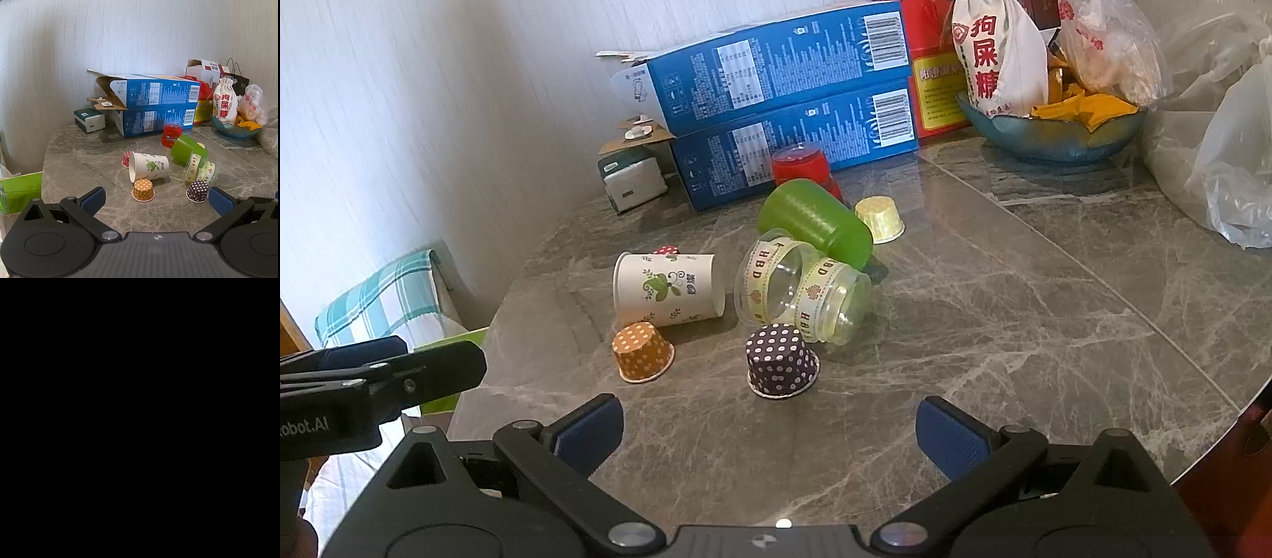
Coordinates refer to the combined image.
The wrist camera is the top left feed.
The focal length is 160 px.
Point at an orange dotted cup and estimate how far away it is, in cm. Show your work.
Position in the image: (143, 190)
Opposite edges: (143, 178), (143, 201)
Apparent size = 201 - 178 = 23 px
True size: about 4.8 cm
Distance = focal length * true size / apparent size = 160 * 4.8 / 23 = 33.4 cm
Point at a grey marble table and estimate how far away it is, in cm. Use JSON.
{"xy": [71, 162], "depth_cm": 41.1}
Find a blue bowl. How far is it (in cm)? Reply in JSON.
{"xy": [235, 129], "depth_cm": 55.7}
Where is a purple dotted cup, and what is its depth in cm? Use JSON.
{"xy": [197, 190], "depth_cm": 31.4}
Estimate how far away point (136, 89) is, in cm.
47.7
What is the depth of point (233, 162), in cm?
46.4
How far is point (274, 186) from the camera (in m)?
0.36
